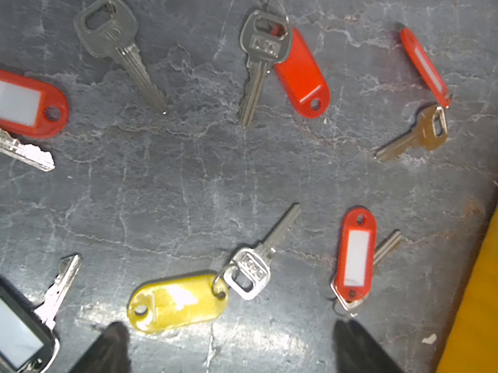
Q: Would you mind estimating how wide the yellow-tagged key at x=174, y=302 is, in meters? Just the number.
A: 0.023
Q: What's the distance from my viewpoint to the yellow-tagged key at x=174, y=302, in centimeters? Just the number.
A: 16.8
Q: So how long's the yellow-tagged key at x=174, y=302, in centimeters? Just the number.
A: 4.9
